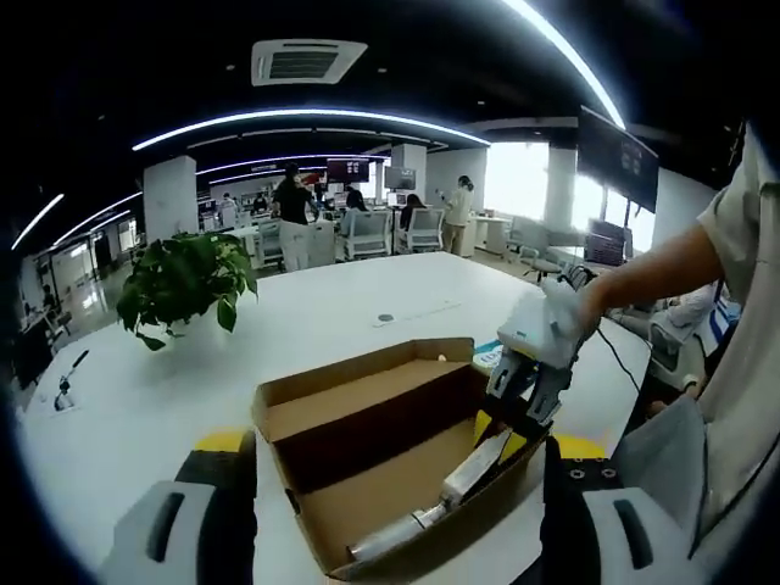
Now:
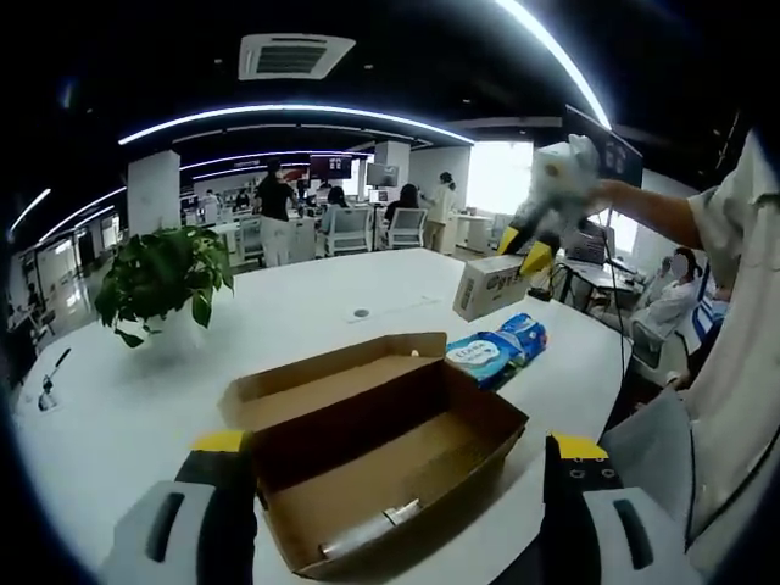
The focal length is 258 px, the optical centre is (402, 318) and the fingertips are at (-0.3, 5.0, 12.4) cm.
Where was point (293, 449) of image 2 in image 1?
[322, 453]
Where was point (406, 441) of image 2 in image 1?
[433, 445]
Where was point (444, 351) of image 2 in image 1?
[471, 356]
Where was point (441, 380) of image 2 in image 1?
[469, 386]
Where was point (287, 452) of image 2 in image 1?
[316, 456]
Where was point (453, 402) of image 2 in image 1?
[481, 407]
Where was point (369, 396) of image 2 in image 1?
[398, 401]
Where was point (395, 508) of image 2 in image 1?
[423, 510]
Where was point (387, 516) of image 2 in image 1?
[415, 517]
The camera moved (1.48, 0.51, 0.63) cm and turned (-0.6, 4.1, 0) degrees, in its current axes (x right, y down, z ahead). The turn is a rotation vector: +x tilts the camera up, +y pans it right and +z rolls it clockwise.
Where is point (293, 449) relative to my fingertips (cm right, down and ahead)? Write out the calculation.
Same point in image 1: (322, 453)
Lens distortion: too large to triangulate
Depth by eye ≈ 25.1 cm
Right of the camera ≈ -12.7 cm
Down from the camera ≈ 15.2 cm
From the fingertips = (right, down, depth) - fingertips = (-12.7, 15.2, 25.1) - (-0.3, 5.0, 12.4) = (-12.4, 10.2, 12.7) cm
Between the fingers? no
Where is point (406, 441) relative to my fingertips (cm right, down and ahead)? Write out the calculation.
Same point in image 1: (433, 445)
Lens distortion: small
With the camera's turn undone = (433, 445) rotated by (0.6, -4.1, 0) degrees = (414, 441)
Parallax in x = 414 - 406 = 8 px, too small to triangulate
Depth by eye ≈ 32.8 cm
Right of the camera ≈ 0.5 cm
Down from the camera ≈ 17.1 cm
From the fingertips = (right, down, depth) - fingertips = (0.5, 17.1, 32.8) - (-0.3, 5.0, 12.4) = (0.8, 12.1, 20.4) cm
Between the fingers? no
